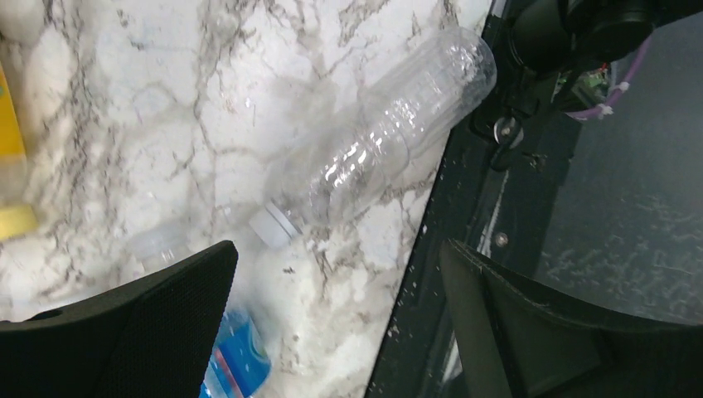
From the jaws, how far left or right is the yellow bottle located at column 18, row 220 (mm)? 191 mm left, more or less.
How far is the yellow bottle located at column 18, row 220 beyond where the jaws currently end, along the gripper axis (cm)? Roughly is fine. About 5 cm.
